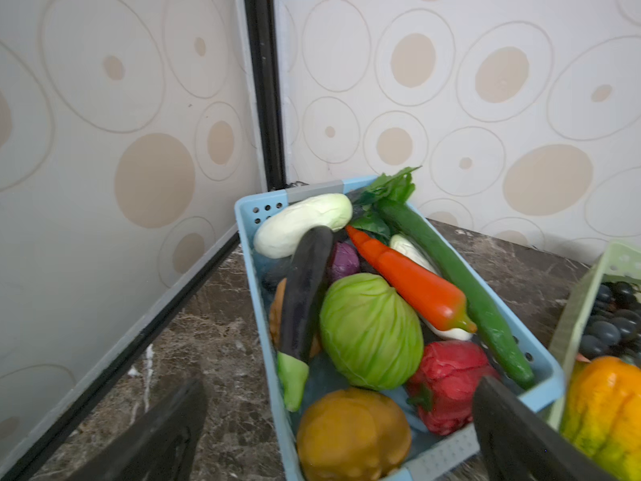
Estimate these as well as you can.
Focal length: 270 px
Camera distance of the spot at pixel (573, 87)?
Estimated at 30.2 centimeters.
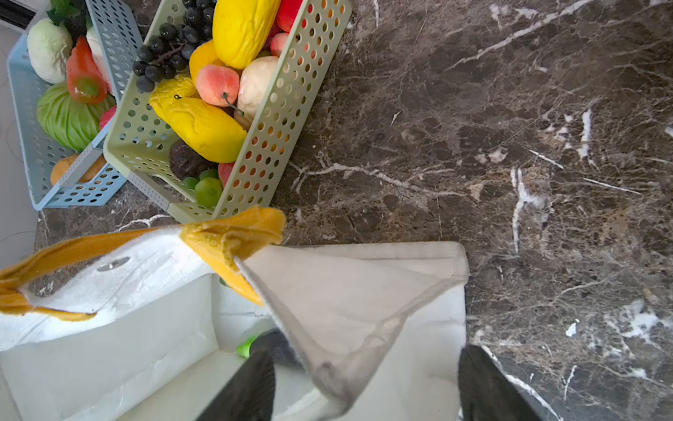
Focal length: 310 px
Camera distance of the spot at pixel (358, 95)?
Estimated at 34.6 centimeters.
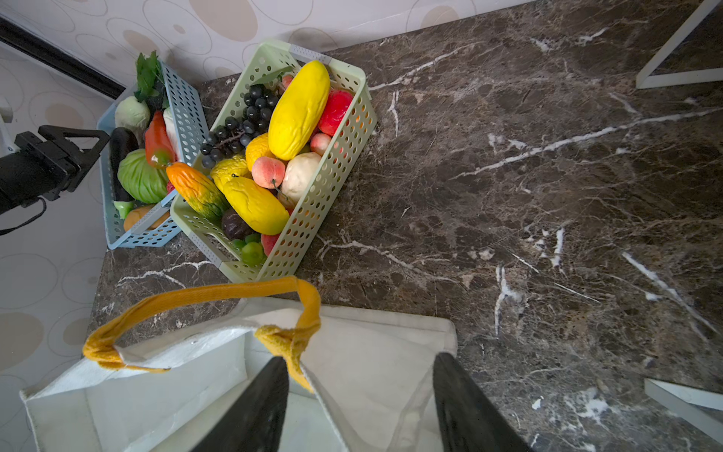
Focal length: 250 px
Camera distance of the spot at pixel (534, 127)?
Estimated at 30.2 centimeters.
